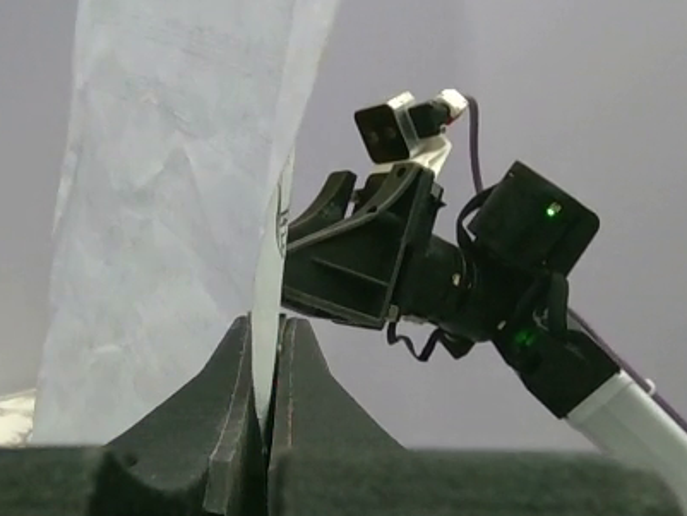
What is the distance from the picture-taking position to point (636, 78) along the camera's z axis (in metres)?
0.820

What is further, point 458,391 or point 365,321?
point 458,391

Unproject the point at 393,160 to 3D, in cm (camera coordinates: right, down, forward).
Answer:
(3.3, -6.6, 45.6)

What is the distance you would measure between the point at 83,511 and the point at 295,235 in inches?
14.84

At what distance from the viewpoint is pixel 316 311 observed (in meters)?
0.388

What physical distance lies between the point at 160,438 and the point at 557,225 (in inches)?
15.10

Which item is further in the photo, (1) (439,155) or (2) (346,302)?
(1) (439,155)

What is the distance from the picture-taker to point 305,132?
1.080 meters

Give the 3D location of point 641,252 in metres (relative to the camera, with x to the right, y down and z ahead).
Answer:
(0.360, -0.006, 0.831)

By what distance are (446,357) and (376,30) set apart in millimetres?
496

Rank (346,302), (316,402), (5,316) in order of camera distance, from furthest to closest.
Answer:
(5,316), (346,302), (316,402)

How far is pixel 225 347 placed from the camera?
12.0 centimetres

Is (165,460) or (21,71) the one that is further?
(21,71)

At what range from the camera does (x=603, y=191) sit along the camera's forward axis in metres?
0.848

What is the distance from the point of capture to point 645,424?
480mm

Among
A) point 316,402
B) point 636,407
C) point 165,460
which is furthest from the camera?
point 636,407

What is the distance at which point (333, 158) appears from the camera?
3.470 feet

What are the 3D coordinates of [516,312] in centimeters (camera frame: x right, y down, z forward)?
(11.3, 3.6, 44.8)

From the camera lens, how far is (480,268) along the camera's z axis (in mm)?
447

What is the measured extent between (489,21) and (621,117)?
21.8 cm

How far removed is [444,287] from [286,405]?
339mm

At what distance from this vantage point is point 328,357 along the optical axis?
110.7 centimetres
